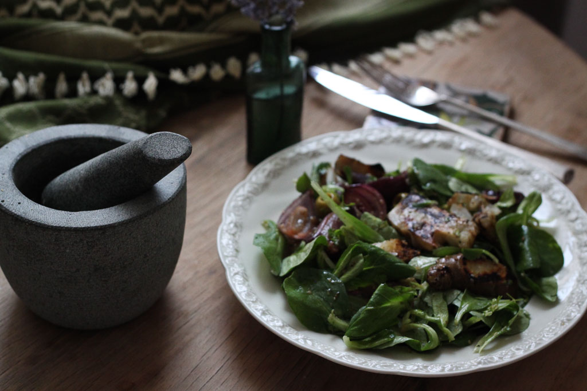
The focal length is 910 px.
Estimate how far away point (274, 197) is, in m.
0.627
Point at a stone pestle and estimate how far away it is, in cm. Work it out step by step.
Pixel: (117, 174)
Edges: (43, 203), (190, 143)
Size in the image = sqrt((190 - 43)**2 + (203 - 143)**2) = 159 px
Physical size ~ 9.0 cm
Depth = focal length * physical size / size in the image = 910 * 9.0 / 159 = 51.5 cm
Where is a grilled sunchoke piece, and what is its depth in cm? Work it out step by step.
Pixel: (431, 225)
Edges: (391, 211), (474, 239)
Size in the image = sqrt((474 - 391)**2 + (239 - 211)**2) = 88 px
Physical size ~ 5.6 cm
Depth = focal length * physical size / size in the image = 910 * 5.6 / 88 = 57.9 cm
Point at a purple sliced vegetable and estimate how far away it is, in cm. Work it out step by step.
Pixel: (299, 218)
Edges: (289, 240), (311, 190)
Size in the image = sqrt((311 - 289)**2 + (240 - 190)**2) = 55 px
Physical size ~ 3.6 cm
Depth = focal length * physical size / size in the image = 910 * 3.6 / 55 = 59.6 cm
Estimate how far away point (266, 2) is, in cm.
63.9
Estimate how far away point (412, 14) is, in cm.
87.6
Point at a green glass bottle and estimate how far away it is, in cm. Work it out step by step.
Pixel: (274, 95)
Edges: (266, 157), (280, 24)
Size in the image = sqrt((280 - 266)**2 + (157 - 24)**2) = 134 px
Physical size ~ 10.0 cm
Depth = focal length * physical size / size in the image = 910 * 10.0 / 134 = 67.9 cm
